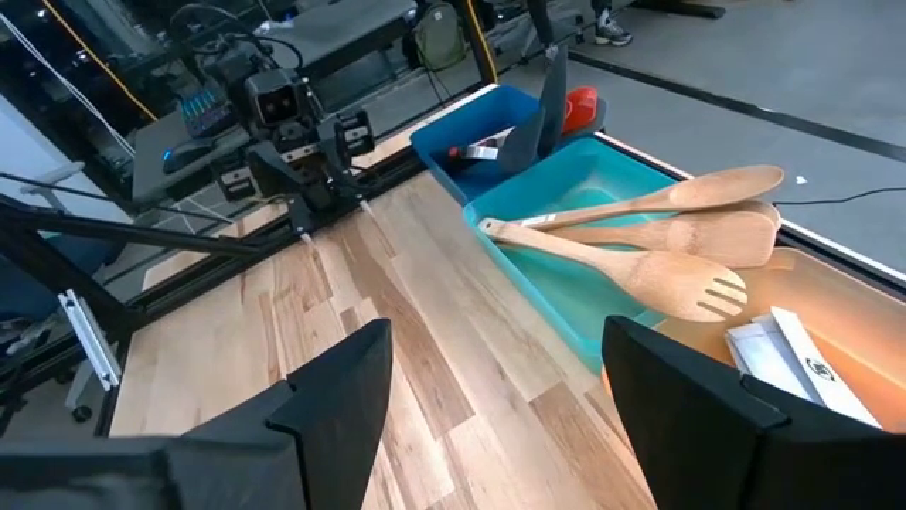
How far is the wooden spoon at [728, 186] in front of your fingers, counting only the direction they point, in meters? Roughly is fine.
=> 0.28 m.
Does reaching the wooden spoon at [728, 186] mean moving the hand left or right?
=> Right.
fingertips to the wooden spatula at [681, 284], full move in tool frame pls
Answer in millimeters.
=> Right 156 mm, down 86 mm, forward 222 mm.
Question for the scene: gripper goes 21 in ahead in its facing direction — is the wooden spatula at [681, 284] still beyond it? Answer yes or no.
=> No.
